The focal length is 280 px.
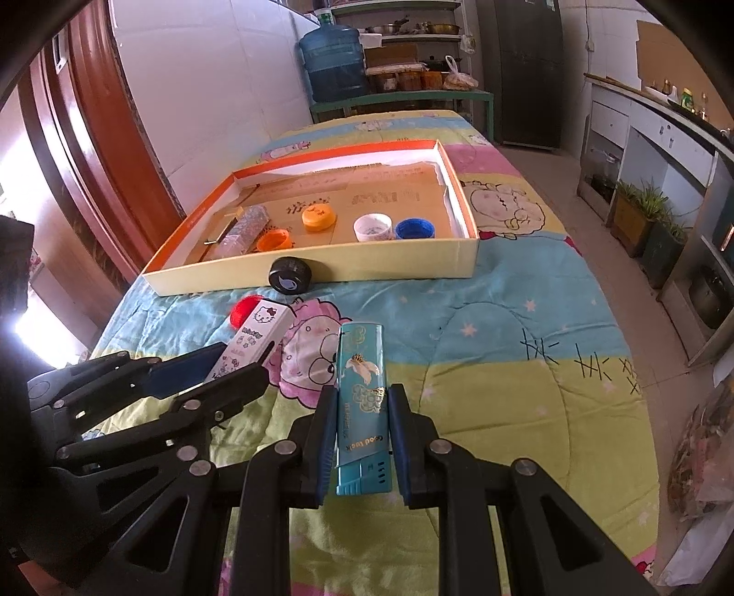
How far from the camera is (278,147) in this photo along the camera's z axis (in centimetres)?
52.2

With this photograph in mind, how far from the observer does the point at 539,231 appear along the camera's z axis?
0.207 metres

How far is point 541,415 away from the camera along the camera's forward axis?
118 millimetres

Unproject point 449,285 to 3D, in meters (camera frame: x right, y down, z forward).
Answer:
(0.057, -0.023, 0.182)

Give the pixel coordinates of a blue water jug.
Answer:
(333,60)

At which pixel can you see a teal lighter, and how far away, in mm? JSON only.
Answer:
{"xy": [363, 404], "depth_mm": 114}

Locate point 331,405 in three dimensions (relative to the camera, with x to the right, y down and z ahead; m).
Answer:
(-0.013, 0.033, 0.105)

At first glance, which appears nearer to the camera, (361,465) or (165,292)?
(361,465)

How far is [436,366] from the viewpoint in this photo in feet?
0.485

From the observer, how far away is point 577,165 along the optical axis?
4.760 feet

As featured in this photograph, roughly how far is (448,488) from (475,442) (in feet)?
0.222

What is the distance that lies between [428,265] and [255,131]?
67.5 cm

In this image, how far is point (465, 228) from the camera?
192 millimetres

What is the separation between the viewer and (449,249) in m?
0.167

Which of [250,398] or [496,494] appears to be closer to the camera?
[496,494]

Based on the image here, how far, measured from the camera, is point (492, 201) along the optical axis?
244 millimetres

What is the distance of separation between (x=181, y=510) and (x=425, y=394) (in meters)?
0.121

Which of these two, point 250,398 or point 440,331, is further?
point 440,331

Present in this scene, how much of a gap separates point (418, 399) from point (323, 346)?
0.064m

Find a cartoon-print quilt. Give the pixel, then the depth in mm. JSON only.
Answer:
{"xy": [505, 349], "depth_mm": 147}
